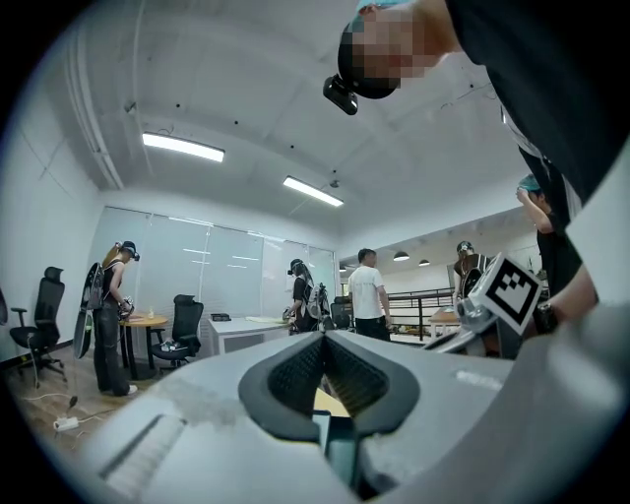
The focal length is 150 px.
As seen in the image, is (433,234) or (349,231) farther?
(349,231)

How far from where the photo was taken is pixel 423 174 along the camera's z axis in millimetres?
2307

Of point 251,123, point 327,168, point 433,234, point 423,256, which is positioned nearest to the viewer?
point 251,123

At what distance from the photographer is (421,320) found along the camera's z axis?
231.8 cm

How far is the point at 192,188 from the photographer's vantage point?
210.1 cm

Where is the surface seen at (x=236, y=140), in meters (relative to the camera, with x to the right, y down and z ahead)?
(-1.269, -1.823, 1.840)

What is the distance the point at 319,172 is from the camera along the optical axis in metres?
2.644

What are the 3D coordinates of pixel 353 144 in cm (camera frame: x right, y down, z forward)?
(62.7, -188.9, 214.6)

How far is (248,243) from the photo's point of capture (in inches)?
102.96

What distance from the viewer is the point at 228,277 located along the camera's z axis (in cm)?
228.9

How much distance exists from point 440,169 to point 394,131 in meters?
1.148

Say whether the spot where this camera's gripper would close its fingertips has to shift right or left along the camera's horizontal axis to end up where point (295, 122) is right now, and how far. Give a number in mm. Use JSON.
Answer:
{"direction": "left", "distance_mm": 328}

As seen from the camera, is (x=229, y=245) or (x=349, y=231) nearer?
(x=229, y=245)

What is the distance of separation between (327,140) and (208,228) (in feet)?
8.228

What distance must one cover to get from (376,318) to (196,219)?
316.4 centimetres

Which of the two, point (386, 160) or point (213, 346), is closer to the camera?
point (213, 346)

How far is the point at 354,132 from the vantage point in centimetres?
193.6

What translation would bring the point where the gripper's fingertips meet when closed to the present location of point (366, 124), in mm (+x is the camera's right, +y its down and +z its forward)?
(726, -1988, 1608)

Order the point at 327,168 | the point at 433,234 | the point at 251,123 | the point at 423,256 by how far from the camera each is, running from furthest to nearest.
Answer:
the point at 423,256 → the point at 327,168 → the point at 433,234 → the point at 251,123

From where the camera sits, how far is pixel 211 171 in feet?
7.635

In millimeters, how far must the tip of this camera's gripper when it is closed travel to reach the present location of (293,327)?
1841

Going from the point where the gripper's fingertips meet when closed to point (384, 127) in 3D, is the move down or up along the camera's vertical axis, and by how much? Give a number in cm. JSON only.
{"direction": "up", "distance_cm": 200.5}

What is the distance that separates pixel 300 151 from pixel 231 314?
3049 mm

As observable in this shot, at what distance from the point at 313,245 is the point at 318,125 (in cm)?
242.8

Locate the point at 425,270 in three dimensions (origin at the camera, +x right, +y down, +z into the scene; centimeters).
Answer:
(322.6, 44.8, 383.3)

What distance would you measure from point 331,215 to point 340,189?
3.404 ft

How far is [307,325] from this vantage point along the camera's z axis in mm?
1624
